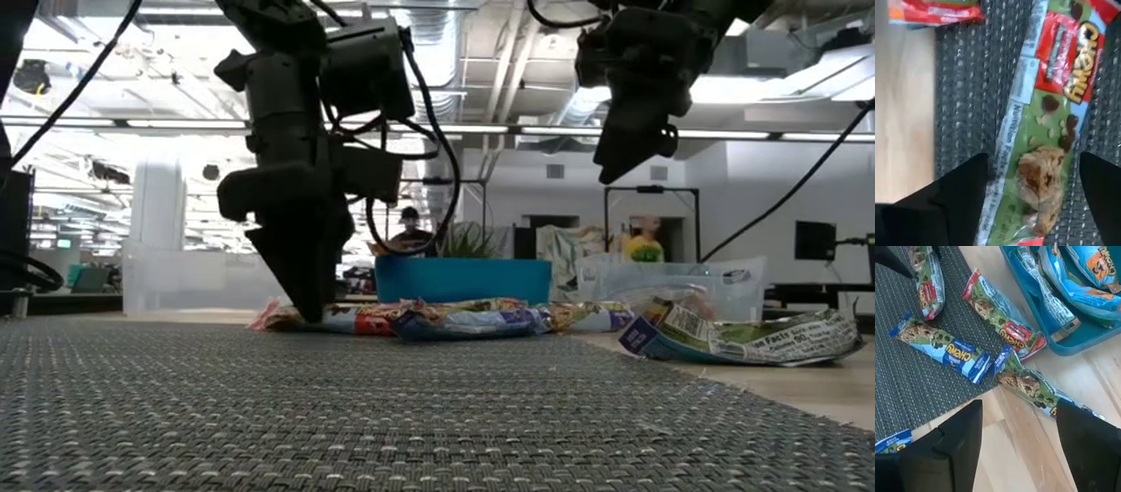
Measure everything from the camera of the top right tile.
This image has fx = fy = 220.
Input: Give me the fingertip distance to the red-and-green granola bar @ (1049,130). Answer in mm.
Output: 21 mm
